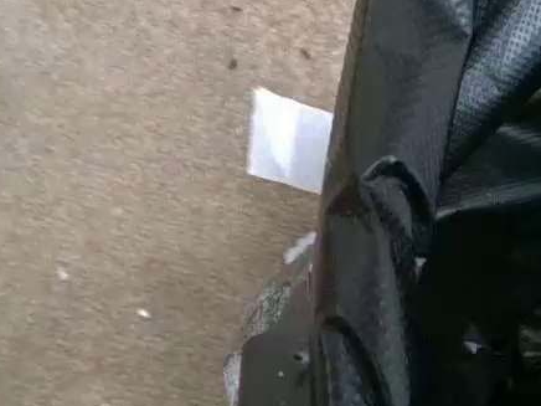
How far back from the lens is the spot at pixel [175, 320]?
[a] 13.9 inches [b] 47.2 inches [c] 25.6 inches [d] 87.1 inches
[a]
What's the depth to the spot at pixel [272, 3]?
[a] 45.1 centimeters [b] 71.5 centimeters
[a]
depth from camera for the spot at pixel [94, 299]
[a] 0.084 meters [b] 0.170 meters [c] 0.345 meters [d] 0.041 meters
[c]
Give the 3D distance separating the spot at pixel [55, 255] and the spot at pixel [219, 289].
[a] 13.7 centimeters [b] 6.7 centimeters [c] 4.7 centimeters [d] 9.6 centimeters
[d]
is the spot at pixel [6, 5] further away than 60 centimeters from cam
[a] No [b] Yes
[a]
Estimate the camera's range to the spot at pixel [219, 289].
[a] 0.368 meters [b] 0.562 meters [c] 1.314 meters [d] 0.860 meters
[a]
